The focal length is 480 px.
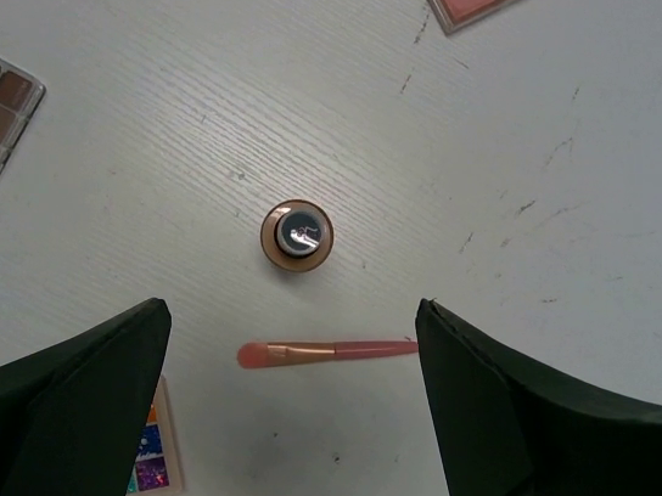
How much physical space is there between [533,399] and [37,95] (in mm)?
301

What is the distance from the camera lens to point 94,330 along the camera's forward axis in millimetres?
112

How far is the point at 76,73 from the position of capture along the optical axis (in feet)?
0.903

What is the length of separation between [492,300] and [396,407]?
8.9 cm

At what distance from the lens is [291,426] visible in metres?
0.283

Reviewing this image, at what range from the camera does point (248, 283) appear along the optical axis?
0.283 meters

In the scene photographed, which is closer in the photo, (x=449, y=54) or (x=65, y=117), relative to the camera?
(x=65, y=117)

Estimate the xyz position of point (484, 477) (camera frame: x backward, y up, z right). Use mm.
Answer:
(-93, -45, 30)

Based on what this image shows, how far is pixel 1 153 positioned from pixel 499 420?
0.297 metres

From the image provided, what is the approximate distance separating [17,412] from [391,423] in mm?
248

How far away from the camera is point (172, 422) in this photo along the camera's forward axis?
0.275 metres

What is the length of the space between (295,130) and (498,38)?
5.53 inches

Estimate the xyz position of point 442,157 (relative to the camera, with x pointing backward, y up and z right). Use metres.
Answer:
(-0.297, 0.056, 0.068)

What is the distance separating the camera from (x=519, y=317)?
0.299 metres

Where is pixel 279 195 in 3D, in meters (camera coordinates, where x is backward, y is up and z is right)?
(-0.286, 0.032, -0.031)

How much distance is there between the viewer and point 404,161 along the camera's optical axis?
0.294 meters

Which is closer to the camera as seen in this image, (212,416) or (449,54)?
(212,416)

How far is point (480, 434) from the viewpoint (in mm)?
95

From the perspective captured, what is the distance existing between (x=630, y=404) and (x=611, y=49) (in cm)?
30.8

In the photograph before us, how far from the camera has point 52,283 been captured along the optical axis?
0.888 feet
